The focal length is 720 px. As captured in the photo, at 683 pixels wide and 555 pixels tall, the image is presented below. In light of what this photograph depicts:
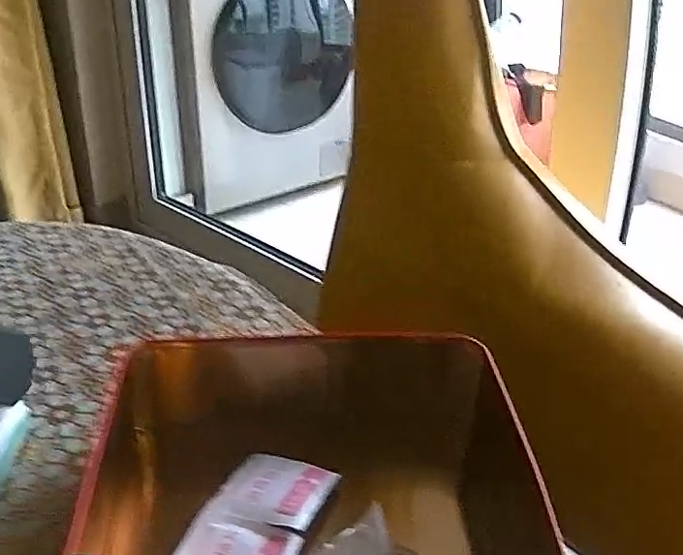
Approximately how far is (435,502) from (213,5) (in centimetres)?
153.0

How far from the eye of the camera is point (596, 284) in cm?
60.4

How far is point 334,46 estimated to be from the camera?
1945 mm

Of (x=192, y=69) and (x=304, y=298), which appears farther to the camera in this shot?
(x=192, y=69)

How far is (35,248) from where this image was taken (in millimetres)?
575

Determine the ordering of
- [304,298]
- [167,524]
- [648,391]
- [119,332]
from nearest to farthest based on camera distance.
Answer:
[167,524]
[119,332]
[648,391]
[304,298]

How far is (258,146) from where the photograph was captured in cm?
188.3

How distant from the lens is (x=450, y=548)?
1.049 feet

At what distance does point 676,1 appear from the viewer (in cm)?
199.3

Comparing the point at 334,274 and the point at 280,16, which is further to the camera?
the point at 280,16

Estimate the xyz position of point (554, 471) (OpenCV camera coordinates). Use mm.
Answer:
(189, 159, 593)

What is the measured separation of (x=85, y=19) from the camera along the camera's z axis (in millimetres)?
1437

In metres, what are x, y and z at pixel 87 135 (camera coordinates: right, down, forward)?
(-0.561, -0.339, 1.555)

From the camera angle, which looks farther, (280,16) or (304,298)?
(280,16)

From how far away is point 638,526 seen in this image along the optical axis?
20.92 inches

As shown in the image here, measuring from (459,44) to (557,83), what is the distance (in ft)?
0.694

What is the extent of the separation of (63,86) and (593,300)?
1.322 meters

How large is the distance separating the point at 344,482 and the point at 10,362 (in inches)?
9.49

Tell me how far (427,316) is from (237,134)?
4.082ft

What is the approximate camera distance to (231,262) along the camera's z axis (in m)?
1.439

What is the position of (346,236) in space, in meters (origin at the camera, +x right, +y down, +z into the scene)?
(0.006, -0.045, 0.791)

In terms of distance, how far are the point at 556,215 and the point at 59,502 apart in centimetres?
50.7

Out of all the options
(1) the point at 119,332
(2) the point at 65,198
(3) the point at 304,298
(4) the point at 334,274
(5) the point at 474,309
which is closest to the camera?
(1) the point at 119,332
